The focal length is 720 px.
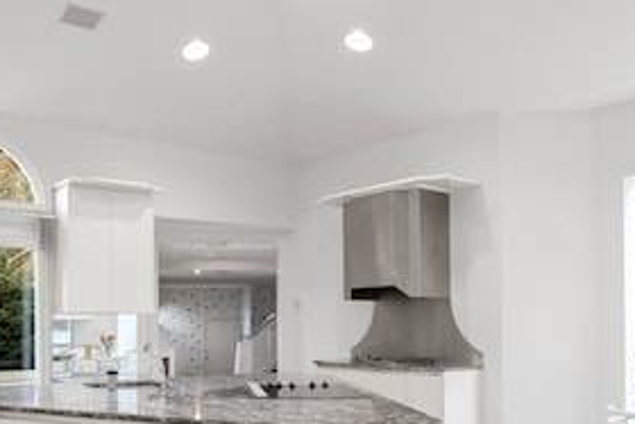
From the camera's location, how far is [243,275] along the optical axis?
38.0 ft

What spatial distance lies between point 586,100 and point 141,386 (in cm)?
408

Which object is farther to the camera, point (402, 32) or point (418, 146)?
point (418, 146)

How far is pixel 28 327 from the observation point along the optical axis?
227 inches

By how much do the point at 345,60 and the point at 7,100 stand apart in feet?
8.79

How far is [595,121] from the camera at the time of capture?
6.08 metres

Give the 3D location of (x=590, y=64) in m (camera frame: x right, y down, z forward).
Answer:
(1.84, -0.97, 5.38)

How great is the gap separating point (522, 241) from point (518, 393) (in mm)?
1203

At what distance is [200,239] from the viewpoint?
25.3 ft

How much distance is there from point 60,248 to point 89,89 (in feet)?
4.26

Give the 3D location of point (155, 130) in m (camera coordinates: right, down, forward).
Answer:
(-1.50, -0.72, 6.63)

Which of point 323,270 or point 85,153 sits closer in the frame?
point 85,153

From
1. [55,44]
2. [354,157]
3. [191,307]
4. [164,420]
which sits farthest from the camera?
[191,307]

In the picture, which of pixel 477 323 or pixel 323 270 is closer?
pixel 477 323

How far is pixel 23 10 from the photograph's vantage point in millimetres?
4853

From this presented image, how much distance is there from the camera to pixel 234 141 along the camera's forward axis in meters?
7.12

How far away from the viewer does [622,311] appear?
5.68 m

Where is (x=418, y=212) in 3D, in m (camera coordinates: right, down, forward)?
(0.79, 0.03, 6.02)

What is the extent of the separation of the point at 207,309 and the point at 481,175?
783 centimetres

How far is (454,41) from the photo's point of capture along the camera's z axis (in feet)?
17.8

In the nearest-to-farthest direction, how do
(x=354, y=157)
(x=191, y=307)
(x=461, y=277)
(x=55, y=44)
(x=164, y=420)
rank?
(x=164, y=420)
(x=55, y=44)
(x=461, y=277)
(x=354, y=157)
(x=191, y=307)

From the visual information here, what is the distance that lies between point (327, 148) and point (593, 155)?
8.03 feet

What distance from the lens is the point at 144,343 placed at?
6.44 meters
